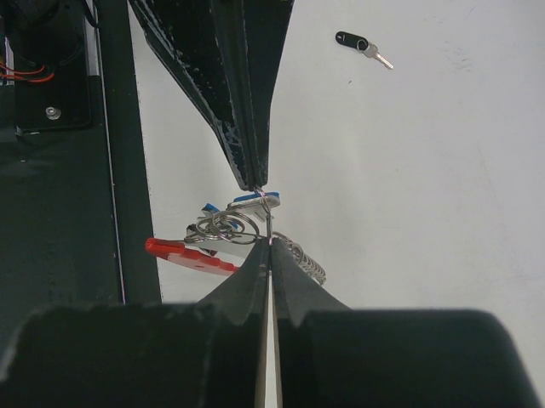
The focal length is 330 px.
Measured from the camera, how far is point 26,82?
345 millimetres

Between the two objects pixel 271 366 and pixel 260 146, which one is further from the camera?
pixel 260 146

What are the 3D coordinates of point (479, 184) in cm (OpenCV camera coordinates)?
(28.2, -3.4, 45.3)

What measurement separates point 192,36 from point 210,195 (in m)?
0.278

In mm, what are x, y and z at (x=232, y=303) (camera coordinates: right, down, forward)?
(-10, 23, 79)

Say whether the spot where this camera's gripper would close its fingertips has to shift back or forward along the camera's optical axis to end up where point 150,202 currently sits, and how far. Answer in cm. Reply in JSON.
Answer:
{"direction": "forward", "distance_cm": 20.2}

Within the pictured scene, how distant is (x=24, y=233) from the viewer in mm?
314

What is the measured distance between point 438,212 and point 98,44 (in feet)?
1.522

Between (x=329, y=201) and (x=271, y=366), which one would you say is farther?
(x=329, y=201)

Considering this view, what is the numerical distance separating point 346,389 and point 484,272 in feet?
1.558

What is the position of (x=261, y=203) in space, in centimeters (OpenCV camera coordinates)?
(-0.6, -0.2, 15.9)

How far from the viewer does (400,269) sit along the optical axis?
39.5cm

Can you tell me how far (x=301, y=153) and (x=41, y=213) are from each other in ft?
0.927

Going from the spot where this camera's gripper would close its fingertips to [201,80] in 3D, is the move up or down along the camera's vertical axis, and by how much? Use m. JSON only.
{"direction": "up", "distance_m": 0.059}

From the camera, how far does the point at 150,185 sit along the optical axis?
0.356 metres

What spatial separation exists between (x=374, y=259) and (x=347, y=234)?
4.4cm

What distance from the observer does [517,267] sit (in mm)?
432

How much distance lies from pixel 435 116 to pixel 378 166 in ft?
0.417

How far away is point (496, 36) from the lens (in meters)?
0.533

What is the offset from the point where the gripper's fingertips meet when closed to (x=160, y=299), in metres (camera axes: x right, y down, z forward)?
(-0.111, 0.073, 0.181)

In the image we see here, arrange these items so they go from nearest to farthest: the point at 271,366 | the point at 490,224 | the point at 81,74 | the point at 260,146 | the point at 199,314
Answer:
1. the point at 199,314
2. the point at 271,366
3. the point at 260,146
4. the point at 81,74
5. the point at 490,224

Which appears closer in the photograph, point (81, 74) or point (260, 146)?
point (260, 146)

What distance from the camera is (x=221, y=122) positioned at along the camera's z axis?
0.118 m

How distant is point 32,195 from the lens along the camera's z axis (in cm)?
32.4

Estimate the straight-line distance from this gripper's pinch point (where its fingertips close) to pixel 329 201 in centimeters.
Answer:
25.8

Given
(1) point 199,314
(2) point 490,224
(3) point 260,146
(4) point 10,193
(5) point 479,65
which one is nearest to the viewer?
(1) point 199,314

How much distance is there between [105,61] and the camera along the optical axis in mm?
382
